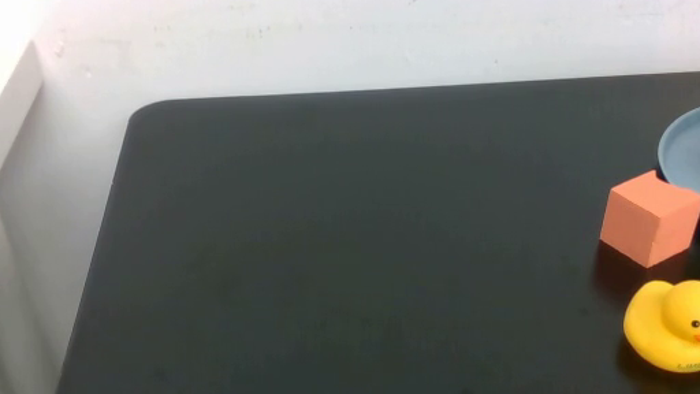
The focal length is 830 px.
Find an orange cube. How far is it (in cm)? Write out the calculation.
Position in the image: (650, 220)
Edges: (608, 198), (690, 239)
Size in pixels = √((690 − 608)² + (239 − 198)²) = 92 px
Actual size ≈ 5.6 cm
Distance = focal length × actual size ÷ size in pixels = 830 × 5.6 ÷ 92 = 50.5 cm
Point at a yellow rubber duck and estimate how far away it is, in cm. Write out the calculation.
Position in the image: (674, 323)
Edges: (675, 285), (675, 371)
Size in pixels = 371 − 285 = 86 px
Actual size ≈ 4.5 cm
Distance = focal length × actual size ÷ size in pixels = 830 × 4.5 ÷ 86 = 43.4 cm
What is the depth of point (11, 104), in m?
0.602
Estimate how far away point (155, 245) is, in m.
0.524
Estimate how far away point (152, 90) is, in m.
0.689
